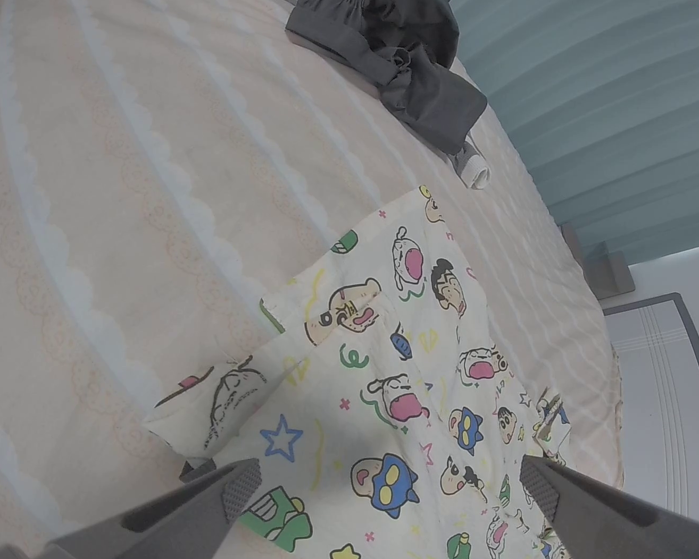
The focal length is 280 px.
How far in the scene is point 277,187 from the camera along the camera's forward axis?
20.0cm

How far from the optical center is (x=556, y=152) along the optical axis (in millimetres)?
1036

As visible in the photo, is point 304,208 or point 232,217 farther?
point 304,208

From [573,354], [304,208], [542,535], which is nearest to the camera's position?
[304,208]

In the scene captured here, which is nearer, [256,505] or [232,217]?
[256,505]

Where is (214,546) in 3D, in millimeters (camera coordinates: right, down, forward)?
(-45, 77, 56)

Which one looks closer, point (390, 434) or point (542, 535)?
point (390, 434)

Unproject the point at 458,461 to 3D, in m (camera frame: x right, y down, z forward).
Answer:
(0.090, 0.153, 0.189)

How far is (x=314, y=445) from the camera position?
0.142 meters

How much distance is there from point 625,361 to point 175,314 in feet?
4.305

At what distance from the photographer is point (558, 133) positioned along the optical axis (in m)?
0.978

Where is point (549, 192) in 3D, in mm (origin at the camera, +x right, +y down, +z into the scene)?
(991, -488, 1173)

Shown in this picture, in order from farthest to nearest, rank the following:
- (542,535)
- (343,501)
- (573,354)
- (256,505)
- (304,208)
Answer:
(573,354), (542,535), (304,208), (343,501), (256,505)

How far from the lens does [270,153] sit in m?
0.206

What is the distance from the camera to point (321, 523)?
125 mm

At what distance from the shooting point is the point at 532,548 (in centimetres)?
19.7

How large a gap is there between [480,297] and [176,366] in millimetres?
273

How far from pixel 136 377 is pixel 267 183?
14.7cm

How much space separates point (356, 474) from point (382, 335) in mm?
94

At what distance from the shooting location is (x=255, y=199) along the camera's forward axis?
18.6 centimetres

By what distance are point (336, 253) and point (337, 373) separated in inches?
3.40

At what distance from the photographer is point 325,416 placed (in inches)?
5.98

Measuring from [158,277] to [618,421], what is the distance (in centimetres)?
93.7
